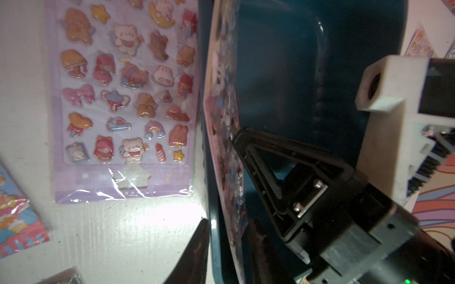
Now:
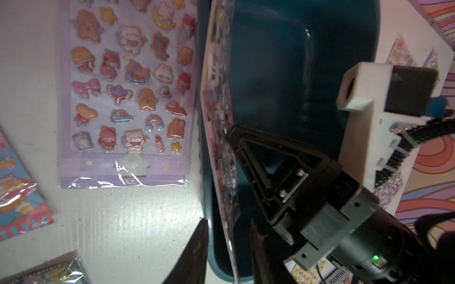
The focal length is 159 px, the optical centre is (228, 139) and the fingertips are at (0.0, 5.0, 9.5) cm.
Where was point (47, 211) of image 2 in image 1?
[42, 228]
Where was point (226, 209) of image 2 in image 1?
[233, 221]
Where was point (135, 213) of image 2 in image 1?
[136, 226]
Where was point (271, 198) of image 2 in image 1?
[284, 212]
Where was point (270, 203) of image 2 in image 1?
[282, 217]
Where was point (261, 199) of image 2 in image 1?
[272, 212]
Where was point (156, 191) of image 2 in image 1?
[158, 202]
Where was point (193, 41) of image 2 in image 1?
[195, 39]
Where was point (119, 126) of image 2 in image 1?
[116, 135]
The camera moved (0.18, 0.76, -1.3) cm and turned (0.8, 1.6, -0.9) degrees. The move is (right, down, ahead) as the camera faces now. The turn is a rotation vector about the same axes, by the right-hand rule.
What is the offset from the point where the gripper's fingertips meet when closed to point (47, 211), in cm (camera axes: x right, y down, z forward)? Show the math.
In image 1: (42, 228)
Lens distortion: small
With the camera's turn undone = (42, 228) rotated by (-0.8, -1.6, 0.9) degrees = (28, 231)
Parallax in y = 231 − 211 = 20 px
Pixels from centre = 231 − 139 = 92 px
Depth = (focal length × move down − pixels from centre × move ahead) / parallax = (159 × 0.76 − 92 × (-1.3)) / 20 = (120.84 − (-119.6)) / 20 = 240.44 / 20 = 12.0 cm
Right of the camera ≈ -13.7 cm
Down from the camera ≈ 5.2 cm
Offset = (right, down, depth) − fingertips = (-13.7, 5.2, 12.0) − (0.0, 5.0, 9.5) = (-13.7, 0.2, 2.5) cm
If I closed now, would that point be between the fingertips? no
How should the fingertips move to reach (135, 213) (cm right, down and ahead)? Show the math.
In image 1: (136, 226)
Lens distortion: small
With the camera's turn undone = (136, 226) rotated by (-0.8, -1.6, 0.9) degrees = (128, 229)
Parallax in y = 229 − 213 = 16 px
Pixels from centre = 229 − 139 = 90 px
Depth = (focal length × move down − pixels from centre × move ahead) / parallax = (159 × 0.76 − 90 × (-1.3)) / 16 = (120.84 − (-117)) / 16 = 237.84 / 16 = 14.9 cm
Right of the camera ≈ -8.7 cm
Down from the camera ≈ 6.5 cm
Offset = (right, down, depth) − fingertips = (-8.7, 6.5, 14.9) − (0.0, 5.0, 9.5) = (-8.7, 1.5, 5.4) cm
If I closed now, would that point be between the fingertips? no
